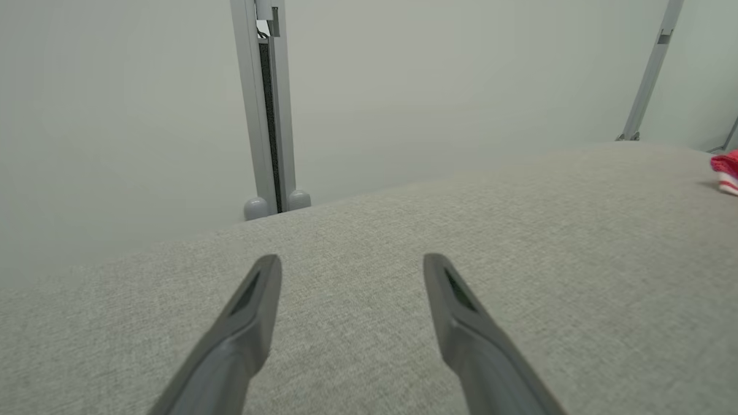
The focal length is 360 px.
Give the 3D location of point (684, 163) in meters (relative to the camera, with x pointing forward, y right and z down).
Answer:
(0.402, 0.357, -0.050)

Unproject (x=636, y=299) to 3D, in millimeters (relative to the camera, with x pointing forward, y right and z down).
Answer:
(172, 133, 45)

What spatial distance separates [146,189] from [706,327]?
581 mm

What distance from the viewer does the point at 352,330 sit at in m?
0.150

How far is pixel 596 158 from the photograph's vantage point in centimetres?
40.9

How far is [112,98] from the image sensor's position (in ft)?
1.437

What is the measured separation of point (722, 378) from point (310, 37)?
55.3cm

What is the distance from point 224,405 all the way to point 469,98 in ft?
2.430

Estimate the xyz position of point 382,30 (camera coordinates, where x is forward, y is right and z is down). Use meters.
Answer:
(0.581, 0.023, -0.275)

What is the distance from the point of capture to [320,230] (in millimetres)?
240

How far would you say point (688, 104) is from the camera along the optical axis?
1.137m

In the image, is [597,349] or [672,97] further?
[672,97]

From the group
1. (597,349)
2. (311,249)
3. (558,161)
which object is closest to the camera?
(597,349)

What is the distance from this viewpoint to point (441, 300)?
89mm

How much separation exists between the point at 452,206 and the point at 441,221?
0.032 metres

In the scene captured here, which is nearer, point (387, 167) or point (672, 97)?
point (387, 167)

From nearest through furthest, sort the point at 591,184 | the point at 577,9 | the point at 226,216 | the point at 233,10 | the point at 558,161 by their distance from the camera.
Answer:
the point at 591,184, the point at 558,161, the point at 233,10, the point at 226,216, the point at 577,9

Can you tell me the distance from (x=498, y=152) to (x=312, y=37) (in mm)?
493

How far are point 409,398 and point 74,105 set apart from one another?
20.06 inches

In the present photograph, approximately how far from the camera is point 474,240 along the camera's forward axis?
223mm

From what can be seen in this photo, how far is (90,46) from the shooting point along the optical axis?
40.9cm

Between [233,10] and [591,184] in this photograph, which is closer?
[591,184]

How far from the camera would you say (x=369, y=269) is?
0.193 meters
